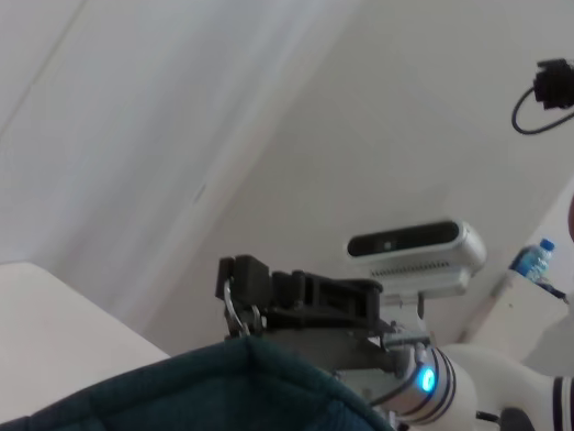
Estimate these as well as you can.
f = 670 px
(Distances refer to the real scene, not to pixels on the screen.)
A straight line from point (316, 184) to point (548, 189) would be 55 cm long.
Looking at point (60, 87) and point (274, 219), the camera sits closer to point (60, 87).
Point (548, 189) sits 163 cm from the camera.
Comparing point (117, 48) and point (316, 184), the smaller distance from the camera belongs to point (117, 48).
